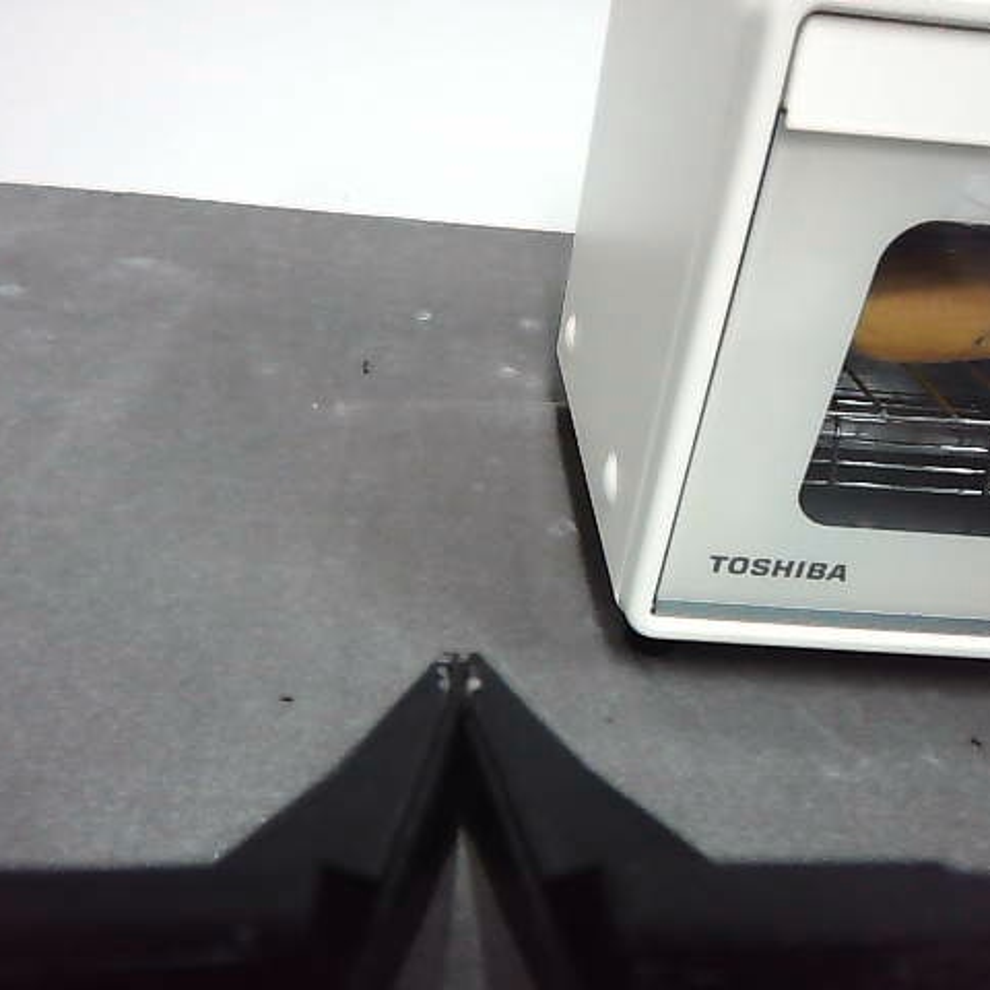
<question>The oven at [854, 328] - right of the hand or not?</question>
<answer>Yes.</answer>
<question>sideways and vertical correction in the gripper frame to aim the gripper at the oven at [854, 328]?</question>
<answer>It's 9.4 centimetres right and 2.9 centimetres up in the gripper's frame.</answer>
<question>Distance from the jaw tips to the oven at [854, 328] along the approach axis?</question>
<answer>About 12.1 centimetres along the axis.</answer>
